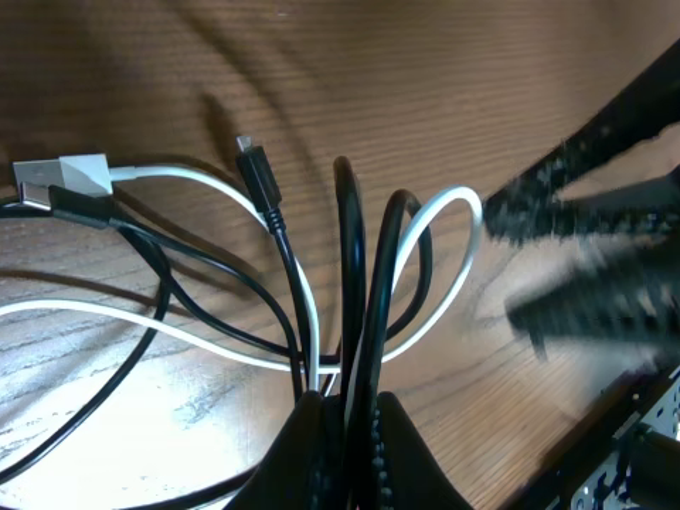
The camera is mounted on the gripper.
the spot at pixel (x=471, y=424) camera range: 29.4 cm
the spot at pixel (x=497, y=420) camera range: 31.2 cm
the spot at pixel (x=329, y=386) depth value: 21.2 cm
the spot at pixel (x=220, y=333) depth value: 18.7 cm
